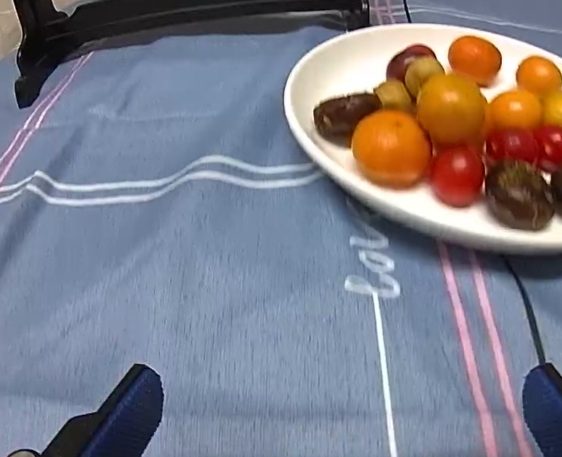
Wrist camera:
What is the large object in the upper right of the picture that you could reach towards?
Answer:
It is a white plate holding round, colourful fruit-like items.
Pick the farther one: the white oval plate at pixel (341, 73) or the brown date at pixel (344, 117).
Answer:
The white oval plate
Is pixel (444, 426) farther from the camera than pixel (121, 337)? Yes or no?
Answer:
No
So which is further, pixel (98, 159) or pixel (464, 106)?
Answer:
Pixel (98, 159)
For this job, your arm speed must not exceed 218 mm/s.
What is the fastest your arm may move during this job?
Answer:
My arm may move at up to 218 mm/s.
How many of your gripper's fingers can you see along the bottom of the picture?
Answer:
Two of my gripper's fingers are visible.
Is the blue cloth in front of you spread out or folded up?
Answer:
Spread out
From the camera, how far is pixel (485, 111), in centimeters?
Answer:
About 20.8 cm
